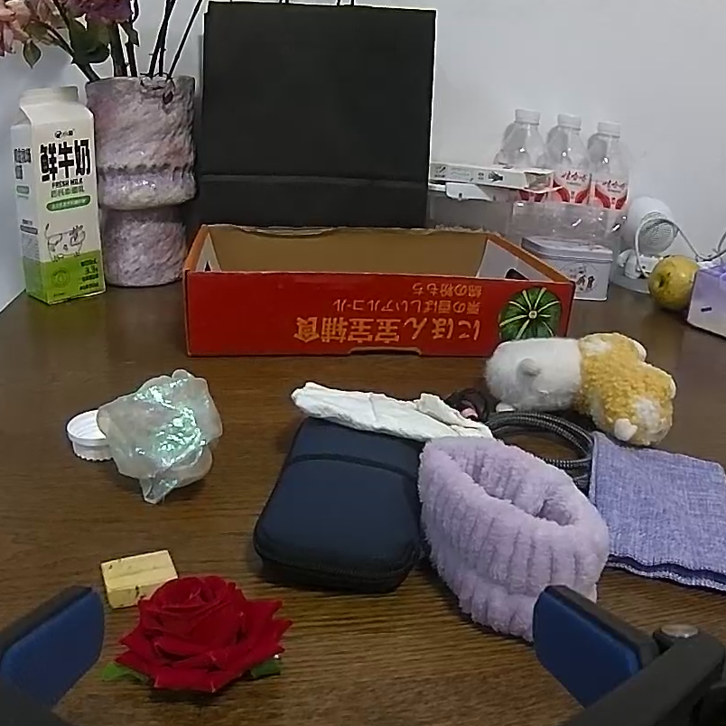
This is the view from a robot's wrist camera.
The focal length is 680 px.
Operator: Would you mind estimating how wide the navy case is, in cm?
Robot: 7.0 cm.
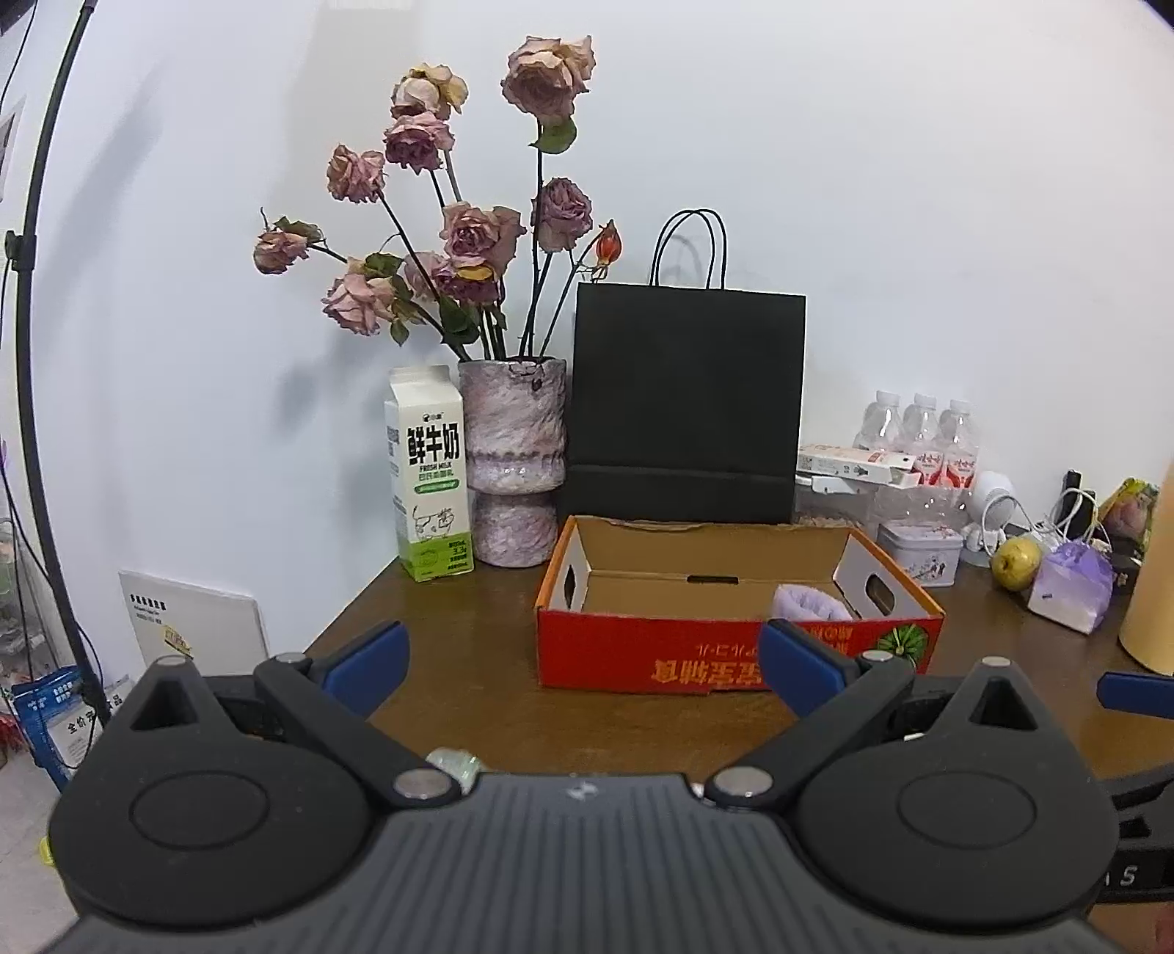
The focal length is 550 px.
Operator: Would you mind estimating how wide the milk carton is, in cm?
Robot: 8.0 cm.
